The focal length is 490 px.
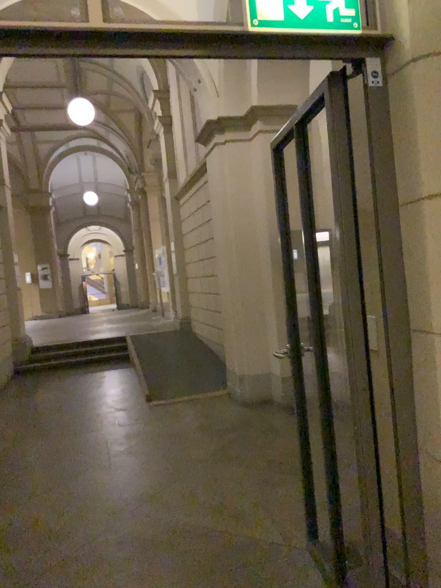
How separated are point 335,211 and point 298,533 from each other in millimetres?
1831

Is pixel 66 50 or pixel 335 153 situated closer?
pixel 66 50

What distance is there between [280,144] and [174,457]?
2.76 metres

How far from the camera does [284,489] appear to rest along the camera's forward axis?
3.21 m

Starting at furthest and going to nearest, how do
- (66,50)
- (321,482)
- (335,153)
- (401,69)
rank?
1. (321,482)
2. (335,153)
3. (401,69)
4. (66,50)

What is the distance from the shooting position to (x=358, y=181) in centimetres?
169

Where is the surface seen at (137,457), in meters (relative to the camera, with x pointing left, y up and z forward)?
(0.67, -1.38, 4.00)

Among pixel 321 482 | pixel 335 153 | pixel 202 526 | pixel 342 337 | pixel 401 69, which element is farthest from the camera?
pixel 202 526

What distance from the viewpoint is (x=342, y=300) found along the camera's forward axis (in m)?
1.77

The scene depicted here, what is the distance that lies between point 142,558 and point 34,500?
3.87ft

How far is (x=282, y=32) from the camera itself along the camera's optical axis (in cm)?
145

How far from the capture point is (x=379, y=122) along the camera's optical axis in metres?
1.57

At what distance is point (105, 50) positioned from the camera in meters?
1.38

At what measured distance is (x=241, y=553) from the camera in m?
2.52

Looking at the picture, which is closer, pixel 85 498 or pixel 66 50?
pixel 66 50

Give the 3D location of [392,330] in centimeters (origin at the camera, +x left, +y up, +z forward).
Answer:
(-57, -14, 162)

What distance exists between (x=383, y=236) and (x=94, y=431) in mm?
3948

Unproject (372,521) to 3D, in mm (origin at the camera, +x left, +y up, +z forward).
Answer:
(-539, -826, 1733)

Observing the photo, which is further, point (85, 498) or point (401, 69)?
point (85, 498)

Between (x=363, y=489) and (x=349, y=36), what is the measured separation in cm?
152

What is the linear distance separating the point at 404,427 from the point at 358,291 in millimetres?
469

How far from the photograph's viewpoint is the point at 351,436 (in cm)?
190

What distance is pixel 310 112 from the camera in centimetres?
190
